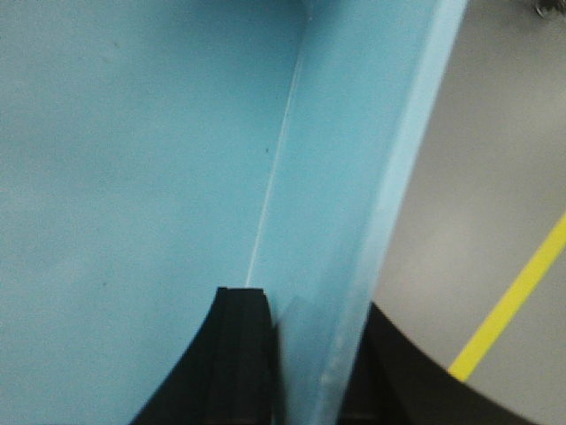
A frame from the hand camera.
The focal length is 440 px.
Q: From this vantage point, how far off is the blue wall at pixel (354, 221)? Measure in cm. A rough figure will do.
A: 8 cm
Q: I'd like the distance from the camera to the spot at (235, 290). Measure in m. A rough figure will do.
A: 0.11 m
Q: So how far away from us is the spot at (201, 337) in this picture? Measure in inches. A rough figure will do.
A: 4 in
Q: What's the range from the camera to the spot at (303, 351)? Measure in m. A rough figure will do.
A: 0.09 m
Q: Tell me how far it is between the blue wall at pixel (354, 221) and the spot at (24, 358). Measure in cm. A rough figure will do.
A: 15 cm
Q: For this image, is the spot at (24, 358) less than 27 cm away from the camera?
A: yes
